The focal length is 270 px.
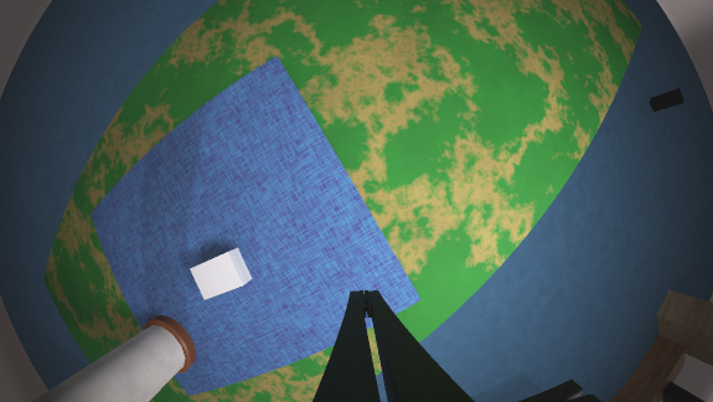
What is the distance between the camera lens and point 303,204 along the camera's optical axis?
290 mm

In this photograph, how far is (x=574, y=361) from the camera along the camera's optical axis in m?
1.081

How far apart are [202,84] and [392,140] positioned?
0.256m

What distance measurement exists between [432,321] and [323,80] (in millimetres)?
315

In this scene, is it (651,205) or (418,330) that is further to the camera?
(651,205)

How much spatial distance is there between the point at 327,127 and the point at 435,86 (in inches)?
5.41

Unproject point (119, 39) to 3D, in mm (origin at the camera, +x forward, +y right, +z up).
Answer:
(1054, -1576, 1069)

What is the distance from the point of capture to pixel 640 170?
106.5 centimetres

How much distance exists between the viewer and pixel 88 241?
0.294m

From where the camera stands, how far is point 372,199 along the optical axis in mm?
292

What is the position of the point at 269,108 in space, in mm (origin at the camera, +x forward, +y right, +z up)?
(289, -101, 107)

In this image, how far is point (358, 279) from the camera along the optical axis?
0.956 feet

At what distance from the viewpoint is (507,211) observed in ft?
0.960

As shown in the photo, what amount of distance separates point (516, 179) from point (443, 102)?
13.1 centimetres

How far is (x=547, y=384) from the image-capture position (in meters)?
1.083

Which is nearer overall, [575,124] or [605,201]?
[575,124]
